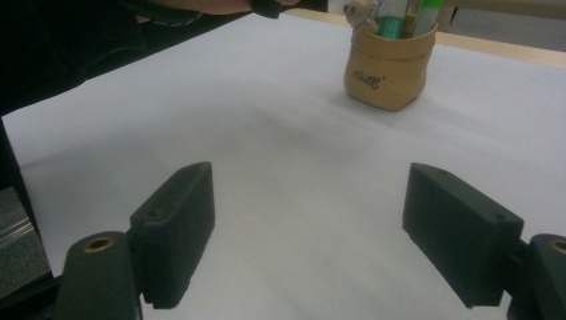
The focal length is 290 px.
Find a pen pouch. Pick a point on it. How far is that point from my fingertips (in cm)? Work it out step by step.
Where the fingertips would meet: at (305, 177), depth ≈ 11.2 cm
Pen pouch: at (387, 63), depth ≈ 27.2 cm
Ahead = object depth - fingertip depth = 27.2 - 11.2 = 16.0 cm
Right of the fingertips ≈ 9.0 cm
Down from the fingertips ≈ -9.8 cm
Distance = sqrt(ahead^2 + right^2 + down^2) = sqrt(16.0^2 + 9.0^2 + (-9.8)^2) = 20.8 cm
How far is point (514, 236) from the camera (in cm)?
6.6
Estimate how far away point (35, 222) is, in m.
0.254
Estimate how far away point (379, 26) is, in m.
0.286
